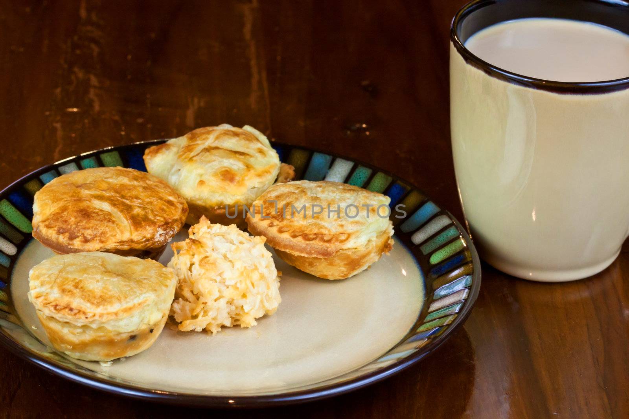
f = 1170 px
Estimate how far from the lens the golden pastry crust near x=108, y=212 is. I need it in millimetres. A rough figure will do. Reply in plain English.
In camera coordinates, the golden pastry crust near x=108, y=212 has a depth of 542mm.
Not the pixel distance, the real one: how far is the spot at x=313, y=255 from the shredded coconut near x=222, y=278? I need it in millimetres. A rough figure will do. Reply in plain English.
The estimated distance from the shredded coconut near x=222, y=278 to the spot at x=313, y=255 is 46mm.
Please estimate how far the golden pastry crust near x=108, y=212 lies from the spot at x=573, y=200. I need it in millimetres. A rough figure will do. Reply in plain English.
The actual distance between the golden pastry crust near x=108, y=212 and the spot at x=573, y=200 is close to 216mm.
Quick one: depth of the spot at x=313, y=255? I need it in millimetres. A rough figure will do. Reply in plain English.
As far as I can tell, the spot at x=313, y=255 is 543mm from the camera.
